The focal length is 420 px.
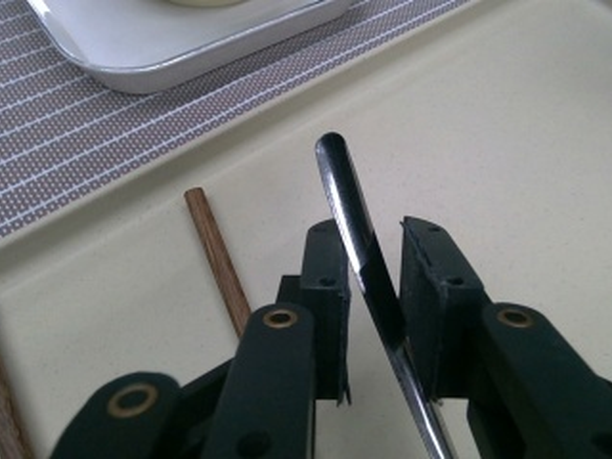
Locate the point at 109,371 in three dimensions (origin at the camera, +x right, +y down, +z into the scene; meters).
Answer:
(-0.057, 0.042, 0.125)

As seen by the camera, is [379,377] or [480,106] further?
[480,106]

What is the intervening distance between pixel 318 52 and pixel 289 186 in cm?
7.9

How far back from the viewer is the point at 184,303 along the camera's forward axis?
0.136 m

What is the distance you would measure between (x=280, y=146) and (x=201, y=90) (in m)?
0.046

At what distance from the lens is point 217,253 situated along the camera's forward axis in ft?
0.457

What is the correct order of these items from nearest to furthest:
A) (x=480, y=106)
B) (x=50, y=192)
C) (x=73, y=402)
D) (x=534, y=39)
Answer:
(x=73, y=402)
(x=50, y=192)
(x=480, y=106)
(x=534, y=39)

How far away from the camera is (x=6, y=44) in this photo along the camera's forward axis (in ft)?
0.619

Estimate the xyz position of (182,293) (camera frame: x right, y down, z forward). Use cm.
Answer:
(-4.0, 2.1, 13.7)

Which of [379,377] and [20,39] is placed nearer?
[379,377]

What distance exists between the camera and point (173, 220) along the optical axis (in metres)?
0.149

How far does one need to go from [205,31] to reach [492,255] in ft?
0.529

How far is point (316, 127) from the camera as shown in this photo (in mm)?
173

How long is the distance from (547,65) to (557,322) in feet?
0.447

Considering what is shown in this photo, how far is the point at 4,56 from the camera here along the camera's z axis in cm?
18.6

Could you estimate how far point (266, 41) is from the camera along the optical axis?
19.0 centimetres

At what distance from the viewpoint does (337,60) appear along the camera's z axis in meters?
0.196
